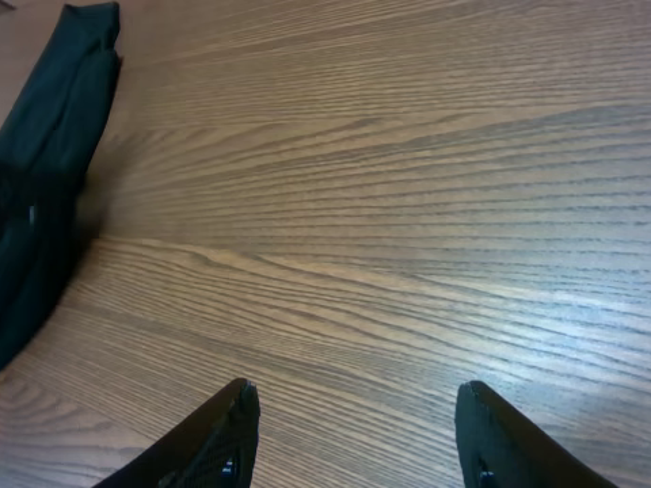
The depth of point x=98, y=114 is 54.5 cm.
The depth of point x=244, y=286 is 36.5 cm.
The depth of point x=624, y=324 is 22.5 cm.
